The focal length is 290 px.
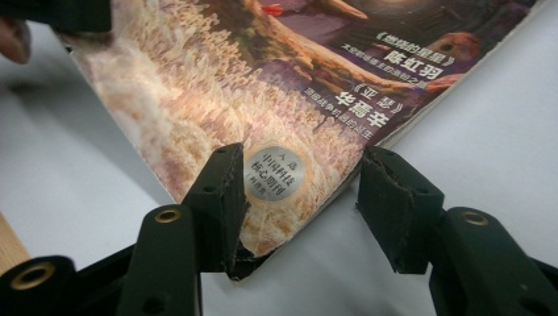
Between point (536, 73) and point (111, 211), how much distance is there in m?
0.200

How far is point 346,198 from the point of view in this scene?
0.096m

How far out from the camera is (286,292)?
0.317 ft

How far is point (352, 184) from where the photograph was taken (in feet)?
0.319

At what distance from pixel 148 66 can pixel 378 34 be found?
11.8 cm

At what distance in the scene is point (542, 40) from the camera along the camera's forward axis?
14.0cm

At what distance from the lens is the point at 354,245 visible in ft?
0.336

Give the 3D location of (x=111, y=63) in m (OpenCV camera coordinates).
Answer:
(-0.094, -0.053, 0.160)

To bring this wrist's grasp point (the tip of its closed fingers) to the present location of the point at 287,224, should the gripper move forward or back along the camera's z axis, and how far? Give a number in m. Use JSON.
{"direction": "back", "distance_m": 0.023}

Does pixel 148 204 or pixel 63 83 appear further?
pixel 63 83

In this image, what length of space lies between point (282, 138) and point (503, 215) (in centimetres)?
8.3

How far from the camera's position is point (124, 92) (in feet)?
0.459

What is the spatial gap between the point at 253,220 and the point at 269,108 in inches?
1.82

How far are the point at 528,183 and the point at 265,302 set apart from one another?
105 mm

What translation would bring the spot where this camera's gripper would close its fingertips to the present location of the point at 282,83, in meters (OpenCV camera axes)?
(-0.007, -0.039, 0.011)

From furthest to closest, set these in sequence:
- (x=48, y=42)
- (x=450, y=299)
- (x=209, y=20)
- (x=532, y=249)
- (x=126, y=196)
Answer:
1. (x=48, y=42)
2. (x=209, y=20)
3. (x=126, y=196)
4. (x=532, y=249)
5. (x=450, y=299)

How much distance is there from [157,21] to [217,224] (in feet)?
0.523

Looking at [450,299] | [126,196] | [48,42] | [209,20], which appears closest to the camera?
[450,299]

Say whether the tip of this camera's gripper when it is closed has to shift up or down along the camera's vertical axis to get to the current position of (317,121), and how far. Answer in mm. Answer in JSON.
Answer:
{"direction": "up", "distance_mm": 20}

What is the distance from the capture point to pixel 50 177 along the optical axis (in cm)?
13.5

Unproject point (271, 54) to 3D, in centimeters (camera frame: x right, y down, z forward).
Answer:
(-0.3, -5.1, 14.0)

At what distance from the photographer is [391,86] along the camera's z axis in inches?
4.18

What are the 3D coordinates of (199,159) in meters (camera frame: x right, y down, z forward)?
(-0.028, 0.001, 0.102)

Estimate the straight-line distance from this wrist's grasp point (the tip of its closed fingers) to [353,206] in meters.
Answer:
0.026

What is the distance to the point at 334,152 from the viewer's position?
0.096 m

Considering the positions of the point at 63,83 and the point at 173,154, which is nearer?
the point at 173,154
